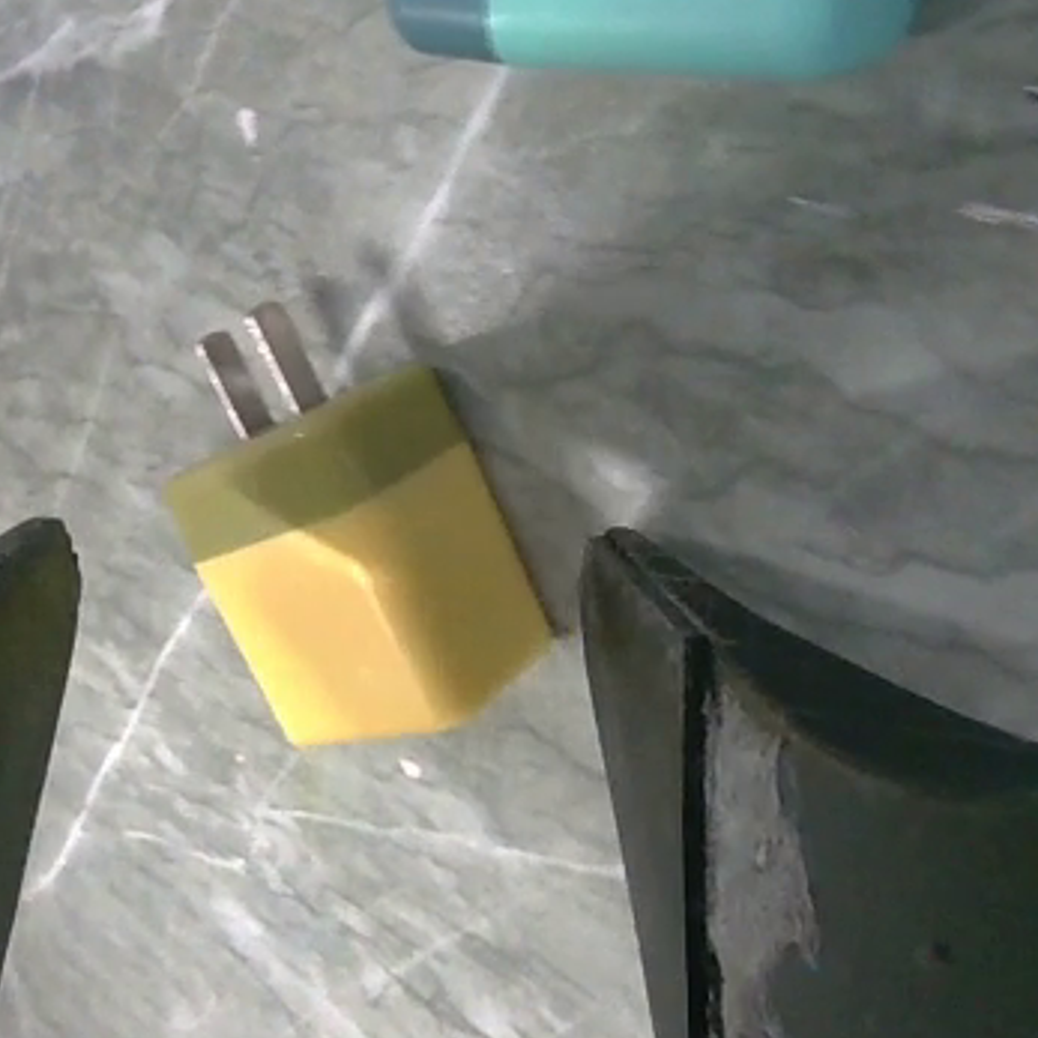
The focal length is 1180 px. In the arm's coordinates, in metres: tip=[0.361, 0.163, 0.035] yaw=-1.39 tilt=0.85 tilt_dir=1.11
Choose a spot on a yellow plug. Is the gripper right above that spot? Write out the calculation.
Yellow plug: at (357, 560)
Where the gripper would land: (351, 534)
Offset right in the image ≈ 0.003 m
Offset up in the image ≈ -0.003 m
Image right, in the arm's axes = (cos(yaw), sin(yaw)) = (cos(-1.39), sin(-1.39)) = (0.180, -0.984)
Image up, in the arm's axes = (-sin(yaw), cos(yaw)) = (0.984, 0.180)
Move = offset right * image right + offset up * image up = 0.003 * (0.180, -0.984) + (-0.003) * (0.984, 0.180) = (-0.002, -0.003) m
Target = tip + move = (0.361, 0.163) + (-0.002, -0.003) = (0.359, 0.160) m
Distance to move = sqrt((-0.002)^2 + (-0.003)^2) = 0.004 m
Lined up (within 0.02 m)? 0.004 < 0.02, so yes
